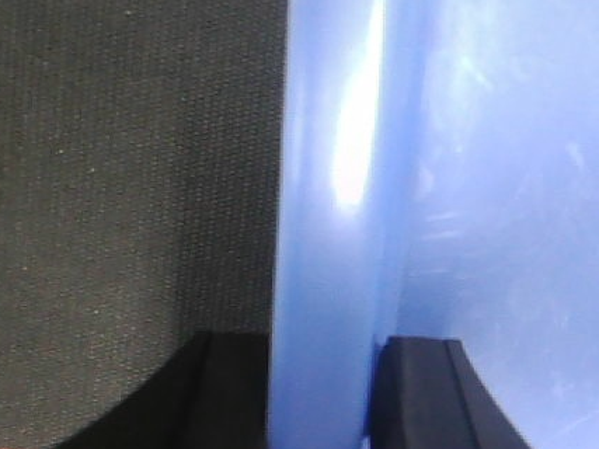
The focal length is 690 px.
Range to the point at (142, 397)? About 8.7 cm from the camera.
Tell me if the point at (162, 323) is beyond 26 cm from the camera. No.
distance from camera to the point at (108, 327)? I'd estimate 20.7 cm.
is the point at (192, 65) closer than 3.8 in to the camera No.
